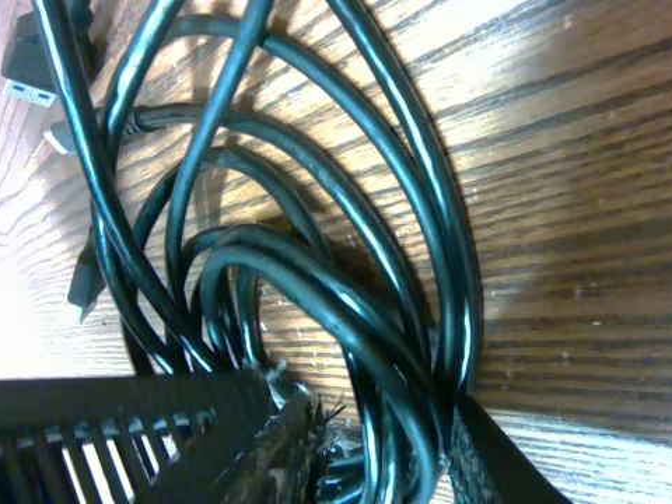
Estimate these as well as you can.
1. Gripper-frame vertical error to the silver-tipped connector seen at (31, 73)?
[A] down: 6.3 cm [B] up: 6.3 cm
B
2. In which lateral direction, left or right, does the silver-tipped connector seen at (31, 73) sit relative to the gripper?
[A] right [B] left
B
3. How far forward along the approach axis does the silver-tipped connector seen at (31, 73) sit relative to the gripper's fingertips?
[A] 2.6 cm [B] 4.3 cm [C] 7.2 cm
C
